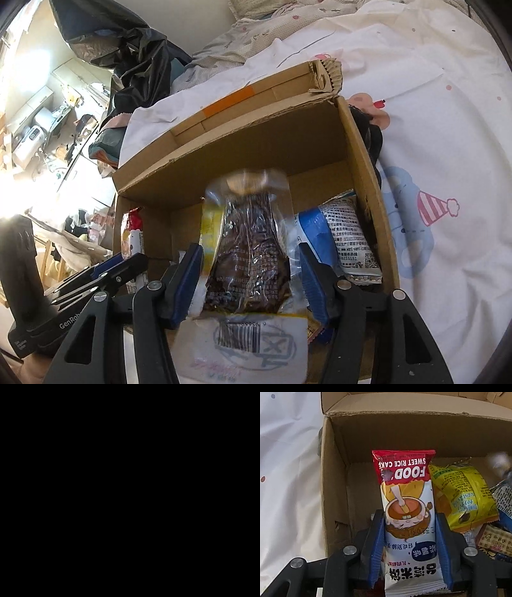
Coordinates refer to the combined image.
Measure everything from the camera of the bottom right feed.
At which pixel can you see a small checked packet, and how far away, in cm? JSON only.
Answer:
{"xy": [507, 541], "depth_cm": 17.9}

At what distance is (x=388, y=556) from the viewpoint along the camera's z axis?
0.374 feet

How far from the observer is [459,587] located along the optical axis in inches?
2.66

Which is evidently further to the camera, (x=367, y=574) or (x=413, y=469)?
(x=413, y=469)

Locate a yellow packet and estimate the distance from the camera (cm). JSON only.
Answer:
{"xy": [462, 495], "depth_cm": 17.0}

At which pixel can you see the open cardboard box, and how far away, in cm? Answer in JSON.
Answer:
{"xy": [438, 430], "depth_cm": 16.7}

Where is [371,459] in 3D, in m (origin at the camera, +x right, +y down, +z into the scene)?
(-0.019, -0.044, 0.225)

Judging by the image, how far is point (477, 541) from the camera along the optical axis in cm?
19.7

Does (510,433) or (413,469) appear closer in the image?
(413,469)

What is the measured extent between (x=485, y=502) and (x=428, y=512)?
10.0cm

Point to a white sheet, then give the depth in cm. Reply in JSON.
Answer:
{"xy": [277, 460], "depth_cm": 25.9}

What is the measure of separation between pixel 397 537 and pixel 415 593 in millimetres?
44

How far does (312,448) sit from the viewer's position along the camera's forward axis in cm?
27.3

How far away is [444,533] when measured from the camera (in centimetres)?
9.5

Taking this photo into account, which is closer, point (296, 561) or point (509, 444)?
point (296, 561)

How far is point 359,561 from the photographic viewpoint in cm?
8.2

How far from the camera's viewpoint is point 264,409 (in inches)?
9.98

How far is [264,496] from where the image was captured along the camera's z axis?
0.236 m

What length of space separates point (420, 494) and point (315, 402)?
32.6 cm

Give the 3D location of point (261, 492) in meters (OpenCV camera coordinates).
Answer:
(-0.199, 0.005, 0.237)

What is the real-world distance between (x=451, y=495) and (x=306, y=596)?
163 millimetres
